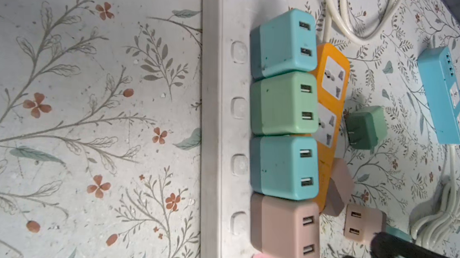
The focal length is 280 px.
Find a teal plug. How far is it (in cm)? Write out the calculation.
Pixel: (284, 164)
Edge pixels: (250, 168), (318, 168)
Apparent size = 318 - 250 = 68 px
Real size ~ 4.8 cm
Distance = focal length * real size / apparent size = 280 * 4.8 / 68 = 19.8 cm
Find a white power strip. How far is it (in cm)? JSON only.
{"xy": [240, 4], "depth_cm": 22.5}
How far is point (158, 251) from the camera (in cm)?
21.2
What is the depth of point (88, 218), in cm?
18.6
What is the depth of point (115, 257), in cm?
19.5
